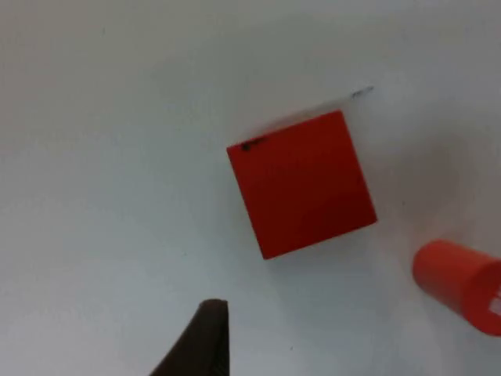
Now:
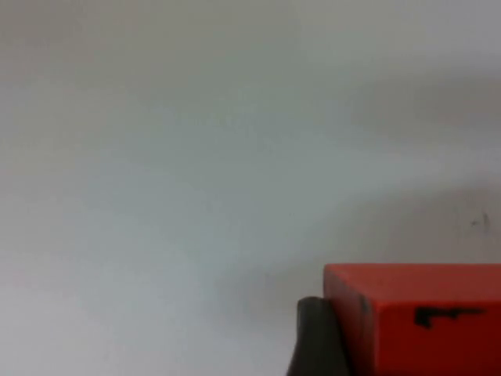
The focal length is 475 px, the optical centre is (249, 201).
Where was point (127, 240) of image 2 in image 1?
[73, 256]
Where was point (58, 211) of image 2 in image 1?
[12, 248]
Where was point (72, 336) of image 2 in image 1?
[53, 341]
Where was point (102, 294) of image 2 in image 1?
[67, 303]
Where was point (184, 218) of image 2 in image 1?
[113, 226]
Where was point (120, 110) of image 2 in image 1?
[35, 154]
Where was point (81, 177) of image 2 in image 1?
[21, 216]
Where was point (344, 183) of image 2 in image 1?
hidden
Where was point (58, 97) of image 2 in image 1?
out of view
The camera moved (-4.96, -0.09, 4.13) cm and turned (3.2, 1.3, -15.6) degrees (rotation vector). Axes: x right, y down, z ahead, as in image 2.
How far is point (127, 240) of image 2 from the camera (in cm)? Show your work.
Same point in image 1: (73, 256)
Lens distortion: small
Without the rotation = (73, 256) rotated by (-3.2, -1.3, 15.6) degrees = (48, 232)
Shift in x = 48 - 127 = -79 px
Pixels from centre = 48 - 249 = -201 px
Depth = (focal length * move right - pixels from centre * move ahead) / shift = (475 * (-4.96) - (-201) * 4.13) / (-79) = (-2356 - (-830.13)) / (-79) = -1525.87 / (-79) = 19.3 cm
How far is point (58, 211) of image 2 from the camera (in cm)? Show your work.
Same point in image 1: (12, 248)
Lens distortion: small
Without the rotation = (12, 248) rotated by (-3.2, -1.3, 15.6) degrees = (-10, 207)
Shift in x = -10 - 58 = -68 px
Pixels from centre = -10 - 249 = -259 px
Depth = (focal length * move right - pixels from centre * move ahead) / shift = (475 * (-4.96) - (-259) * 4.13) / (-68) = (-2356 - (-1069.67)) / (-68) = -1286.33 / (-68) = 18.9 cm
